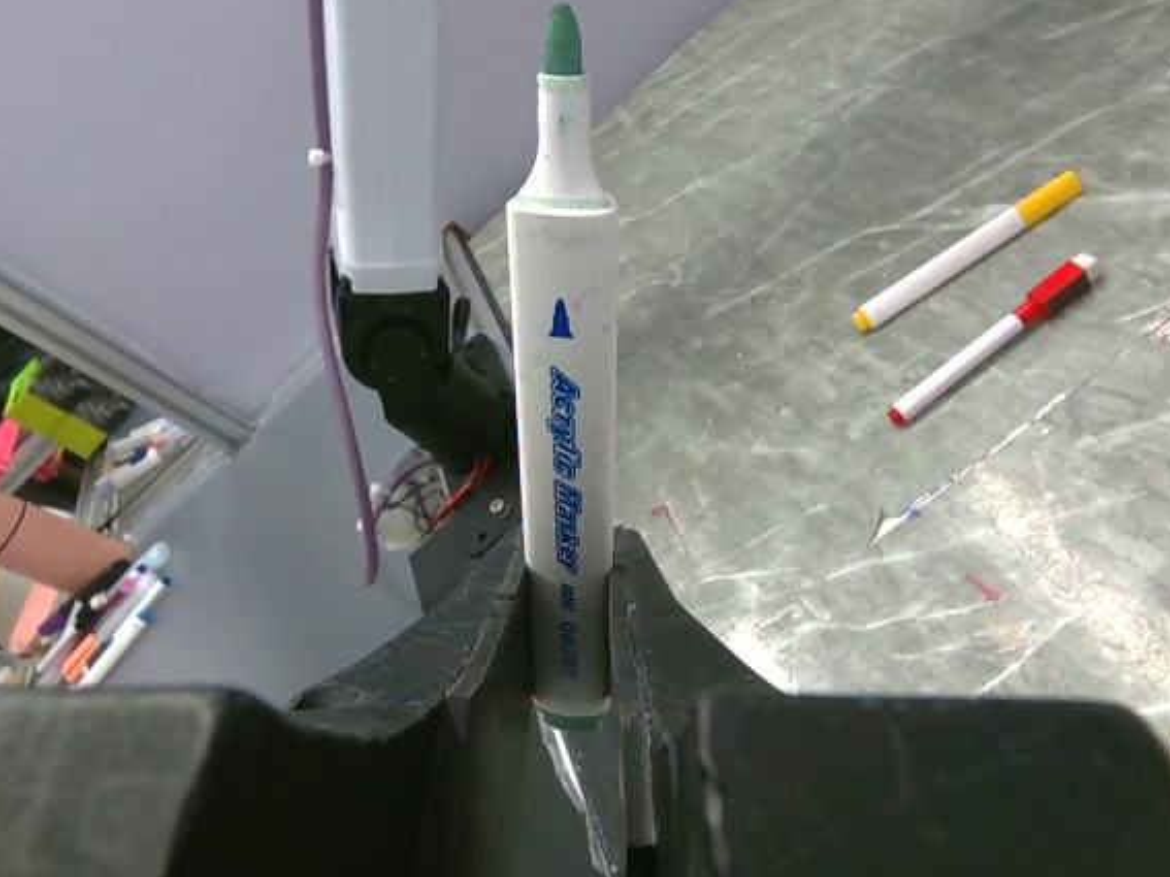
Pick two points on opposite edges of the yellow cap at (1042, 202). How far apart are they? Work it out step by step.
Real size ≈ 3.0 cm
Endpoints: (1022, 215), (1078, 180)
Apparent size = √((1078 - 1022)² + (215 - 180)²) = 66 px
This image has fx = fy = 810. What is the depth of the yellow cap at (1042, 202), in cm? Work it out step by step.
Depth = focal length × real size / apparent size = 810 × 3.0 / 66 = 36.8 cm
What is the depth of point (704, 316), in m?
0.505
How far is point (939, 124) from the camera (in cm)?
47.3
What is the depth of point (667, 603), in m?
0.104
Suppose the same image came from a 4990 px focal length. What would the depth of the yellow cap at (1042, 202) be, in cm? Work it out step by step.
Depth = focal length × real size / apparent size = 4990 × 3.0 / 66 = 226.8 cm
